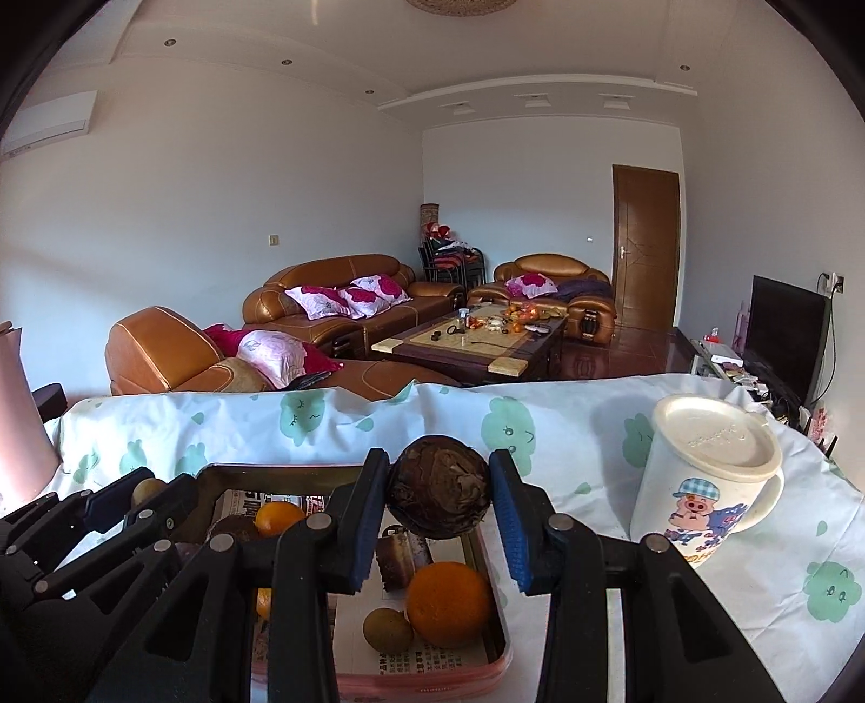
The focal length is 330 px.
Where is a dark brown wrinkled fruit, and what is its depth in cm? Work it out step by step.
Pixel: (439, 489)
Edges: (392, 472), (488, 504)
Size in pixels = √((488 - 392)² + (504 - 472)²) = 101 px
Physical size ≈ 3.5 cm
Depth = focal length × physical size / size in pixels = 330 × 3.5 / 101 = 11.4 cm
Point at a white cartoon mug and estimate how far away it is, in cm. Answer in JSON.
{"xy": [713, 479], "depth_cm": 12.0}
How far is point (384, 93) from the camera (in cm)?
282.4
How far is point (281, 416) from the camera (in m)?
0.26
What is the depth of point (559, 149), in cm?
336.2
